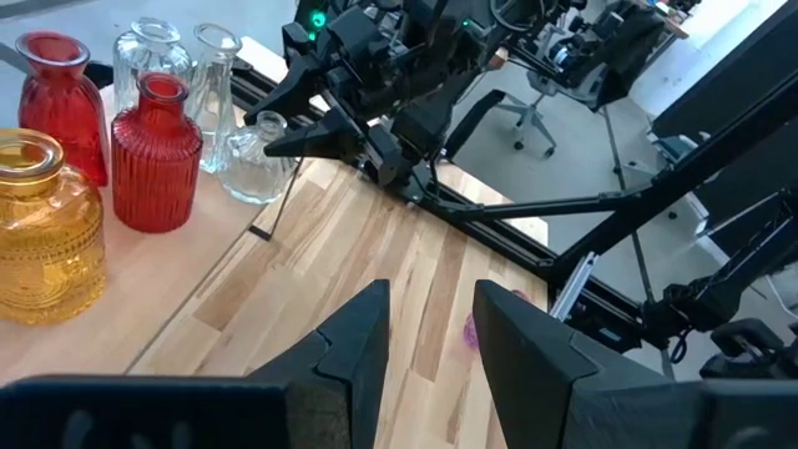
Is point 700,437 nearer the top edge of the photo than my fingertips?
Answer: No.
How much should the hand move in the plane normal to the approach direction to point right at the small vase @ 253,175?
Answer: Left: 0.160 m, down: 0.033 m.
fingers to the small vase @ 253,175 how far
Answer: 0.344 m.
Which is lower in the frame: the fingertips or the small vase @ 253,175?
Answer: The fingertips.
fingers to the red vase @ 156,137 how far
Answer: 0.266 m.
